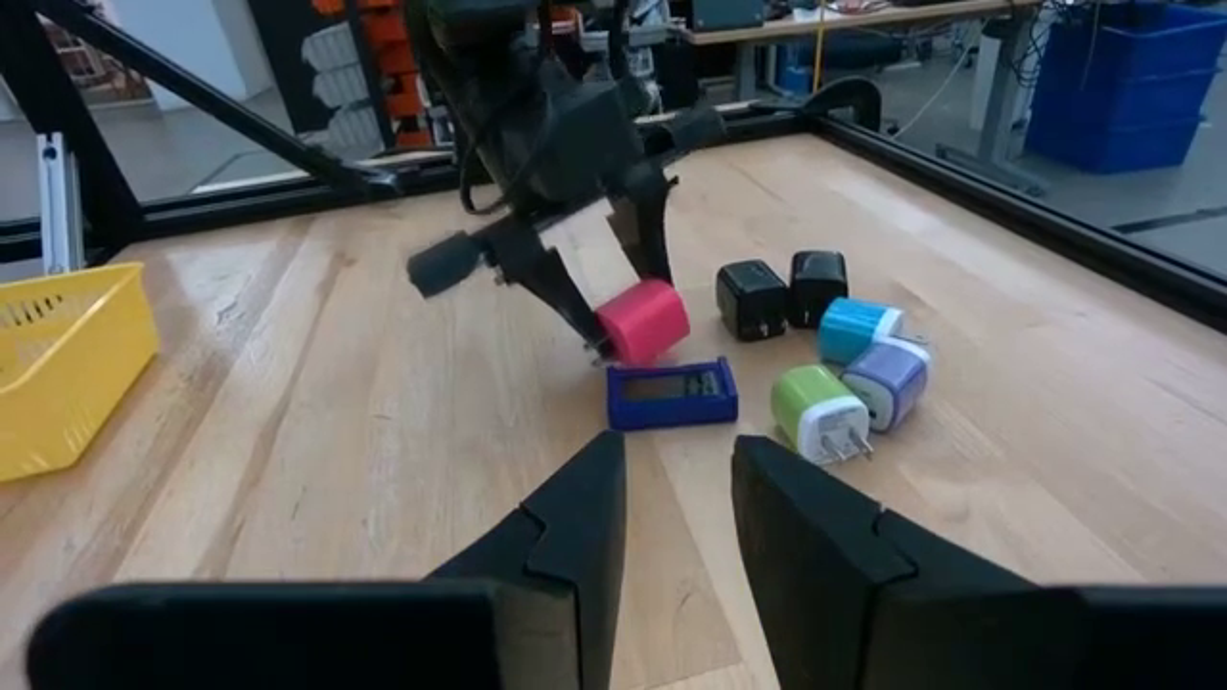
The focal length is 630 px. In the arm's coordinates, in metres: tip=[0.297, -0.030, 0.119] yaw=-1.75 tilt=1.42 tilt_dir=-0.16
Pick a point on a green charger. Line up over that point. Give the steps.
Green charger: pixel (821, 411)
Where the gripper would land: below the image
Error right in the image ≈ 0.063 m
Error up in the image ≈ 0.125 m
Image right, in the arm's axes = (cos(yaw), sin(yaw)) = (cos(-1.75), sin(-1.75)) = (-0.178, -0.984)
Image up, in the arm's axes = (-sin(yaw), cos(yaw)) = (0.984, -0.178)
Move = error right × image right + error up × image up = 0.063 × (-0.178, -0.984) + 0.125 × (0.984, -0.178) = (0.112, -0.084) m
Goal = tip + move = (0.297, -0.030) + (0.112, -0.084) = (0.409, -0.114) m
Length of the move = √(0.112² + (-0.084)²) = 0.140 m
Lined up before moving (within 0.02 m)? 0.140 ≥ 0.02, so no
